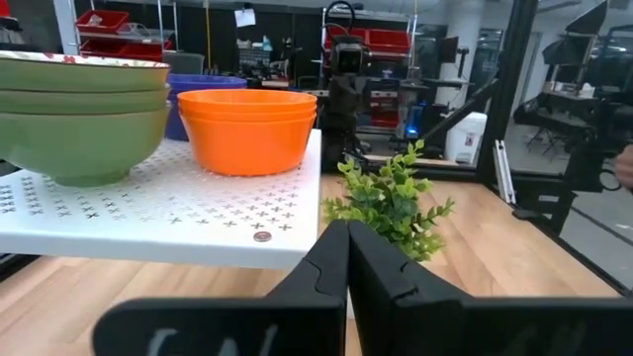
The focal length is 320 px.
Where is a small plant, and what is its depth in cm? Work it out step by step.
Position in the image: (381, 204)
Endpoints: (338, 165), (448, 213)
Apparent span = sqrt((448 - 338)**2 + (213 - 165)**2) = 120 px
Real span ~ 11.3 cm
Distance from the camera = focal length * real span / apparent span = 320 * 11.3 / 120 = 30.1 cm
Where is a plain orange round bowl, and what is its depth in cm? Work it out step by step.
Position in the image: (240, 148)
Endpoints: (192, 145), (306, 144)
Apparent span = sqrt((306 - 192)**2 + (145 - 144)**2) = 114 px
Real span ~ 9.5 cm
Distance from the camera = focal length * real span / apparent span = 320 * 9.5 / 114 = 26.7 cm
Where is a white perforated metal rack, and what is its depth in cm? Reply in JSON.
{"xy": [181, 216], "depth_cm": 19.7}
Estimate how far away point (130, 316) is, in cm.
3.4
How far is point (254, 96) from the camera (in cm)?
33.9
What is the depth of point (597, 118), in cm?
75.2
